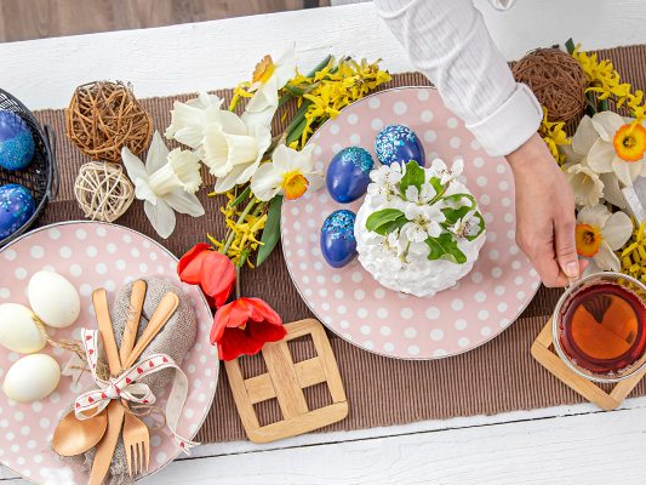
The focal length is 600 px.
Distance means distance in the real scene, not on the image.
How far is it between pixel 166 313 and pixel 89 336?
9 centimetres

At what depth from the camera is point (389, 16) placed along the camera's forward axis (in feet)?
1.73

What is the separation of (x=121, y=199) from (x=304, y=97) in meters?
0.26

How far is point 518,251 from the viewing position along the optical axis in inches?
28.1

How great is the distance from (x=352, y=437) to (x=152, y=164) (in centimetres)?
43

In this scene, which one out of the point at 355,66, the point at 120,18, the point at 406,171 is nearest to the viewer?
the point at 406,171

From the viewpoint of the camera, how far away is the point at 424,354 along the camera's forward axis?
0.73 metres

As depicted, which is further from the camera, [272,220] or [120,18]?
[120,18]

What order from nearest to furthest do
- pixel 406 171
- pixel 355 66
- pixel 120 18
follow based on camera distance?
pixel 406 171 < pixel 355 66 < pixel 120 18

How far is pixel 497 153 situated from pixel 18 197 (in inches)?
22.2

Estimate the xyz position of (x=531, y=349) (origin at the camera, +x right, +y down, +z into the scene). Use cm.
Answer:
(27, 14, 75)

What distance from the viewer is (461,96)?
559 mm

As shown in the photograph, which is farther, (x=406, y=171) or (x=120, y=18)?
(x=120, y=18)

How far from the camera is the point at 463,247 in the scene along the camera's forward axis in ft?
2.06

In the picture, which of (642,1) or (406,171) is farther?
(642,1)

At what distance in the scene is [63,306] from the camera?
75cm

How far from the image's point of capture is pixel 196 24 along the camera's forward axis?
0.82 metres

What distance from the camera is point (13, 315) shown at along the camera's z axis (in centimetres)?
75

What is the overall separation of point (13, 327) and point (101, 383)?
5.1 inches

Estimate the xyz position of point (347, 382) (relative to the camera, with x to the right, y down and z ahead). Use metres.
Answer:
(0.03, 0.18, 0.78)

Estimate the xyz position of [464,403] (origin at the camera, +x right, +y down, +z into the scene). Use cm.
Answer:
(18, 21, 77)

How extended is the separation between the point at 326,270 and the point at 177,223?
0.21 meters

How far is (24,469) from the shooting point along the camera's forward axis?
0.78 m
